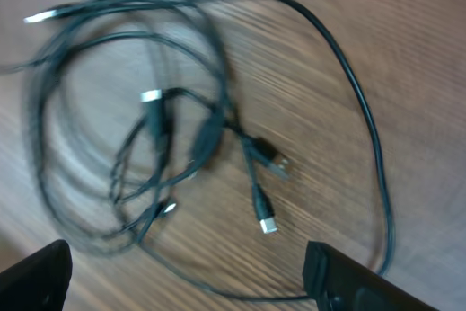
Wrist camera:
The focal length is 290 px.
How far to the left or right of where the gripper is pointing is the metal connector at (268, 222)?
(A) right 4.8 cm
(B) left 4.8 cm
(A)
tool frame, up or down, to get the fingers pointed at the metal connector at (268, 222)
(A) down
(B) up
(A)
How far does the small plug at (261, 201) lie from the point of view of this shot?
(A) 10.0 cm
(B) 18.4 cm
(B)
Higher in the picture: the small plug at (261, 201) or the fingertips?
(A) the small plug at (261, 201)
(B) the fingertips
(A)
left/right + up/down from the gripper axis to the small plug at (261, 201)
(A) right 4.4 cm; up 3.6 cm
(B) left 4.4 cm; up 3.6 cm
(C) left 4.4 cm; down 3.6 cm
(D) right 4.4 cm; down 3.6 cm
(D)
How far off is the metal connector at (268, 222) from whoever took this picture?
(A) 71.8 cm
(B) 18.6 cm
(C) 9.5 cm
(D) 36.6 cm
(B)
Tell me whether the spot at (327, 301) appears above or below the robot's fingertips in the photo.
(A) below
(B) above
(A)
